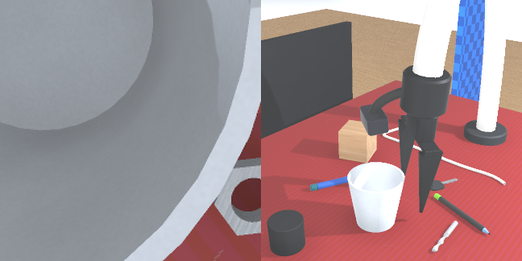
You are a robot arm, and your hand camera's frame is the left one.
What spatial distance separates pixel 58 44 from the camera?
0.445 ft

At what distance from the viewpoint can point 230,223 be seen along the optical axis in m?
0.135

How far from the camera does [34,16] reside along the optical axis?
0.443ft

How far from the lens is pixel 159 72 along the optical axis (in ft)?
0.371

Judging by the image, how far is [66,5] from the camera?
0.440 ft
